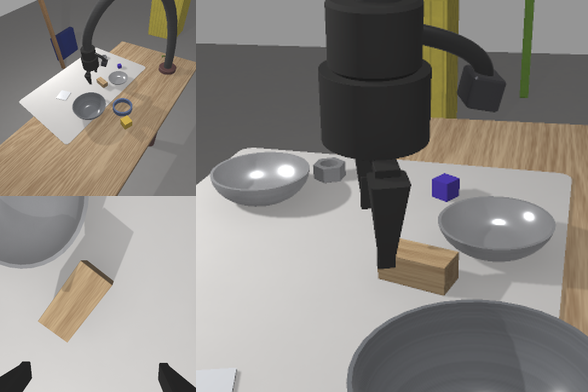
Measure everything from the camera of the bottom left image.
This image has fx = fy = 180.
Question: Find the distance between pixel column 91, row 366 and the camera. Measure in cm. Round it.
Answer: 18 centimeters.

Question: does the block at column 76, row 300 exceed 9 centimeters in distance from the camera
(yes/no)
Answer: Yes.

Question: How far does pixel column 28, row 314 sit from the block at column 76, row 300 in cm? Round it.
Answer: 6 centimeters.

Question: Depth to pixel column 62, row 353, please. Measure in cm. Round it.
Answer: 18 centimeters.

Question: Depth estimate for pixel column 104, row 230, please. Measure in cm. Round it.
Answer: 16 centimeters.

